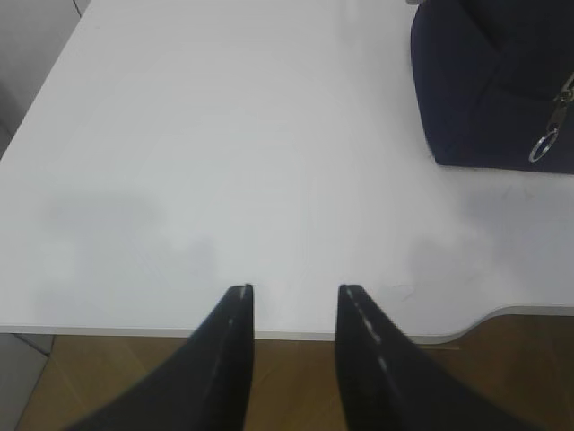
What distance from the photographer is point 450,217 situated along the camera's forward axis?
373 mm

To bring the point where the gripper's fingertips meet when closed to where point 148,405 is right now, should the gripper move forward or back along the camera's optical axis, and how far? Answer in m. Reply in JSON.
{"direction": "back", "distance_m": 0.053}

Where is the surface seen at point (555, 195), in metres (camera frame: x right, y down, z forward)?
(0.230, -0.005, 0.382)

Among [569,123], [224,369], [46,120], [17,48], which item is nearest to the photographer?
[224,369]

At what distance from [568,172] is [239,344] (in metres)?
0.384

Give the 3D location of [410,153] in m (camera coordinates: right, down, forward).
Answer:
(0.116, -0.044, 0.418)

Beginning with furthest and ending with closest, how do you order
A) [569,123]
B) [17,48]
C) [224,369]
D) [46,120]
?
[17,48]
[46,120]
[569,123]
[224,369]

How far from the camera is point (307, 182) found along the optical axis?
0.401 meters

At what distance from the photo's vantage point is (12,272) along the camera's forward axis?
349 mm

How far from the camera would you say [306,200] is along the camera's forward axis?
1.275 ft

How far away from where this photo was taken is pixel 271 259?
35.3 cm

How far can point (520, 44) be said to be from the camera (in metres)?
0.278

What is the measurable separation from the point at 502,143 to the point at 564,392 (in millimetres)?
885

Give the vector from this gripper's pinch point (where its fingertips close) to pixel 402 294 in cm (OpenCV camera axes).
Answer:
(8.4, 3.5, 21.3)

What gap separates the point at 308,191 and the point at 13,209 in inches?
10.15

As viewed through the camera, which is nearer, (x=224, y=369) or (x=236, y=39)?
(x=224, y=369)

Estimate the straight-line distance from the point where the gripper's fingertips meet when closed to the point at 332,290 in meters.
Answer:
0.219

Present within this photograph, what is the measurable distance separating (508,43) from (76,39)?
1.611 feet

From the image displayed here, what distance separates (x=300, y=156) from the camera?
420mm

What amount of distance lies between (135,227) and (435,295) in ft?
0.812

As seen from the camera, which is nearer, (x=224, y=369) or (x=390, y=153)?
(x=224, y=369)

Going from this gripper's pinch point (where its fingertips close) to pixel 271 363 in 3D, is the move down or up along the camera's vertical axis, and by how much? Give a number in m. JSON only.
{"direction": "down", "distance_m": 0.329}

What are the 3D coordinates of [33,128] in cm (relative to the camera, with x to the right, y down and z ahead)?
(-25.7, -7.3, 45.2)

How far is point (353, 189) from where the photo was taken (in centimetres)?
39.5

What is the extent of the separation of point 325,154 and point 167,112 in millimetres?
173

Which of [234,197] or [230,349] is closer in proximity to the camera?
[230,349]

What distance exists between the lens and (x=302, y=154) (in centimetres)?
42.1
